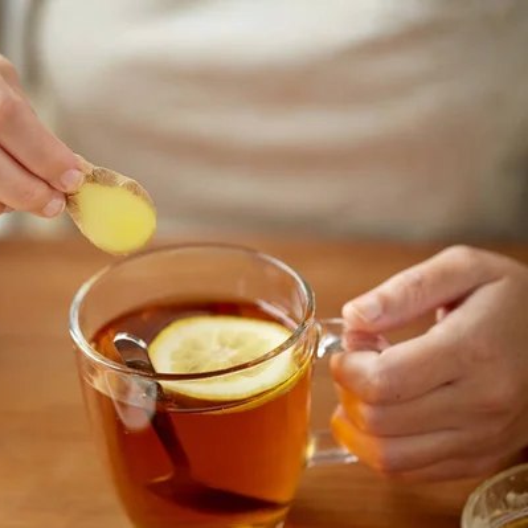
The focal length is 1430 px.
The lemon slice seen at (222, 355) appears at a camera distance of 51.0 centimeters.
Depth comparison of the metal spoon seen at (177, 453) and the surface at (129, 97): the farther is the surface at (129, 97).
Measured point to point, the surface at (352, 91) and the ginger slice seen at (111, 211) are 26.6 centimeters apart.
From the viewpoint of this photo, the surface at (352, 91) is 72.3 centimeters away.
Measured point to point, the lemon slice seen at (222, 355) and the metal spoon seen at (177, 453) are 4.1 centimeters apart.
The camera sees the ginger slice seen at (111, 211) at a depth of 49.5 centimeters.
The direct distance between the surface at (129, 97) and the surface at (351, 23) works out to 12.6 centimeters.
